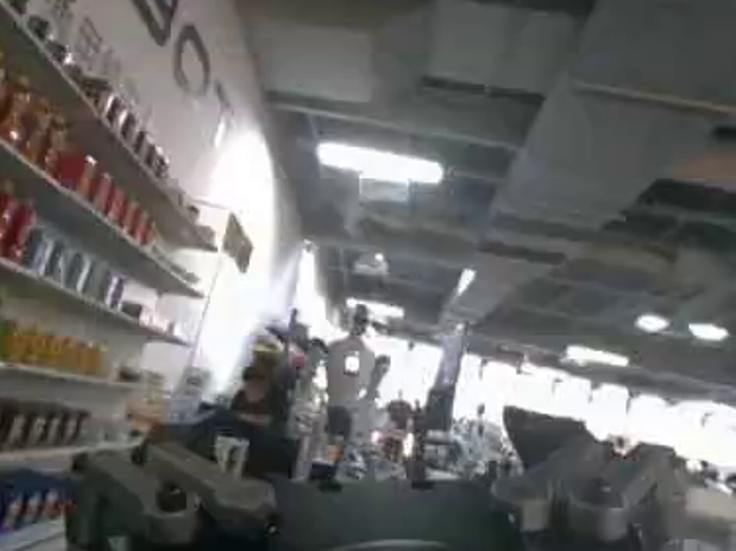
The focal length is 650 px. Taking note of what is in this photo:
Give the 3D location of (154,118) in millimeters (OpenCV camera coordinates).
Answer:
(-1214, -887, 3604)

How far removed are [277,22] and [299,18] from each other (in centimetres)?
18.0

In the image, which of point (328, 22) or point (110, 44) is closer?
point (110, 44)

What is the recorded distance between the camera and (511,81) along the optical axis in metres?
4.852

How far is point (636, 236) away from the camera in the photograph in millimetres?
7483

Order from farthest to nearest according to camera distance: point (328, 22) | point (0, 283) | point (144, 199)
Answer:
1. point (328, 22)
2. point (144, 199)
3. point (0, 283)

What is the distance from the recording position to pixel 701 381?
8.302 m

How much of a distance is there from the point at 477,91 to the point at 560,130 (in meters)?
1.130

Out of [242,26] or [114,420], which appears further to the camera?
[242,26]

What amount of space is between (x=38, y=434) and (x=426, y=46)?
360.4cm

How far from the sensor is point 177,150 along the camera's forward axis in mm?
4042

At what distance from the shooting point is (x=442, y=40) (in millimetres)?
4593

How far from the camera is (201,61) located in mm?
4206

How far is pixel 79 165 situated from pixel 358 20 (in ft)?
8.872

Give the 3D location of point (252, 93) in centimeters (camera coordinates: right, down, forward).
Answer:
(-100.2, -156.6, 552.1)

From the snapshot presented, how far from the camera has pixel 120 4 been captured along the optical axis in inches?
117.30

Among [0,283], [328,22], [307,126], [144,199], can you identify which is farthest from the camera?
[307,126]

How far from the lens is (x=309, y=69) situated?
526.2 cm

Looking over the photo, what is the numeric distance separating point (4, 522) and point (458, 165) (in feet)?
16.479

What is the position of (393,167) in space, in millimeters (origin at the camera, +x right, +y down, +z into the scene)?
(239, -1063, 6422)

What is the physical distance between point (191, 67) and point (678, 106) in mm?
3036

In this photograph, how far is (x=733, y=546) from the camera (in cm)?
184.3
